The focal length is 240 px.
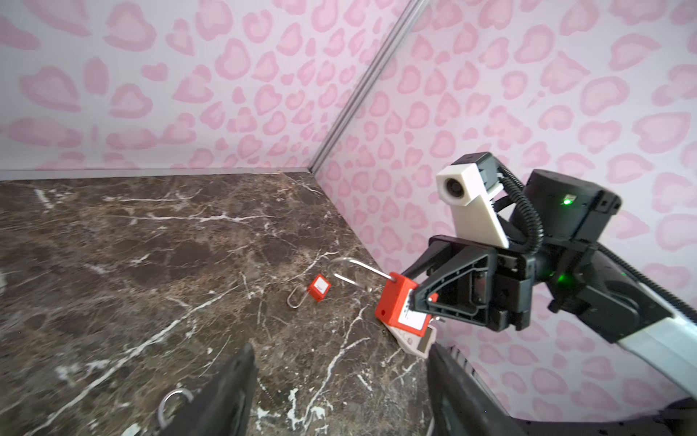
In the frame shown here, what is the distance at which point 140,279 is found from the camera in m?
0.37

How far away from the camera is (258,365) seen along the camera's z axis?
15.55 inches

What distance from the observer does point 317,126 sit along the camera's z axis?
0.78 m

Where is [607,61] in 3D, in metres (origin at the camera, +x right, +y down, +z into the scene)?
(0.540, -0.293, 0.489)

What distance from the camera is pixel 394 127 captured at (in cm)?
75.0

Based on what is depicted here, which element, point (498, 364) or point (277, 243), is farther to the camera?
point (498, 364)

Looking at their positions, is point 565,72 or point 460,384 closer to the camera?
point 460,384

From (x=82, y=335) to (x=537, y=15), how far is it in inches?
37.87

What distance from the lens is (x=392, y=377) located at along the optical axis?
534mm

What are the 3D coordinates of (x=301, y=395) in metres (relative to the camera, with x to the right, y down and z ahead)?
(-0.062, 0.275, 0.405)

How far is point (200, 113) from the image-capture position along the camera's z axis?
510 millimetres

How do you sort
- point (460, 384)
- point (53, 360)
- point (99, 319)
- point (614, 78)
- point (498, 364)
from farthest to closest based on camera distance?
1. point (498, 364)
2. point (614, 78)
3. point (99, 319)
4. point (53, 360)
5. point (460, 384)

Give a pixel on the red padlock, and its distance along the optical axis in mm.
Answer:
(401, 311), 199 mm

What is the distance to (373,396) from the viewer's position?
480mm

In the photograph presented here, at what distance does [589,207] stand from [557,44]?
50.6 centimetres

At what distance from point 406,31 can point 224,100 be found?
516 millimetres

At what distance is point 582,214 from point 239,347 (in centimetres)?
47.0

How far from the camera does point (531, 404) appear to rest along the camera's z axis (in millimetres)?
653
